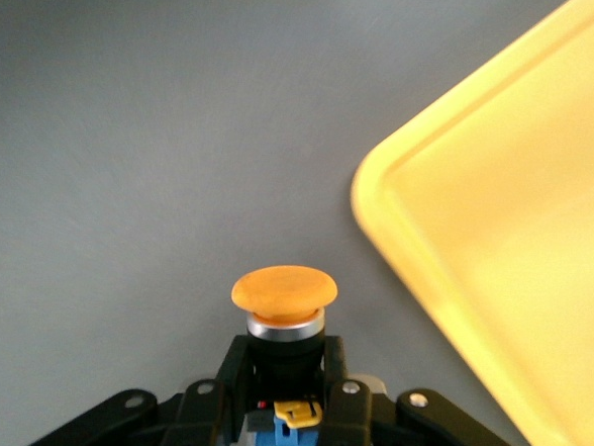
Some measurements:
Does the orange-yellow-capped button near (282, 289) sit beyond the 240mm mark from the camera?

No

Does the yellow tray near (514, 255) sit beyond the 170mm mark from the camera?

Yes

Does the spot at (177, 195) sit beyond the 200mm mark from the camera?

Yes

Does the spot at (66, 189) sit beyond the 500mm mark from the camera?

No

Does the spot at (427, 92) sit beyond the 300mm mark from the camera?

No

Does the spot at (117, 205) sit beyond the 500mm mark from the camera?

No

